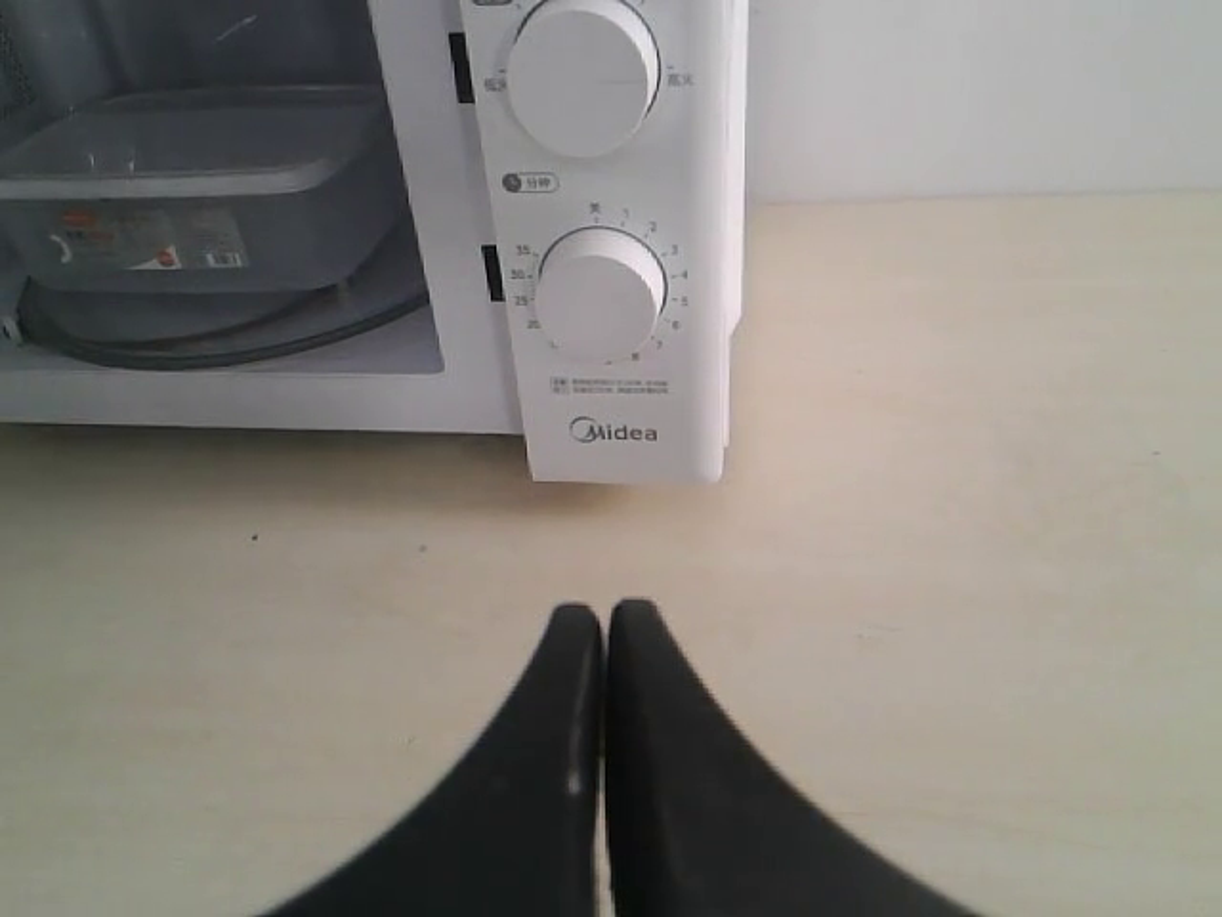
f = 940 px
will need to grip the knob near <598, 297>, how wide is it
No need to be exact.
4 cm
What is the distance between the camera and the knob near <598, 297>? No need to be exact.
32 cm
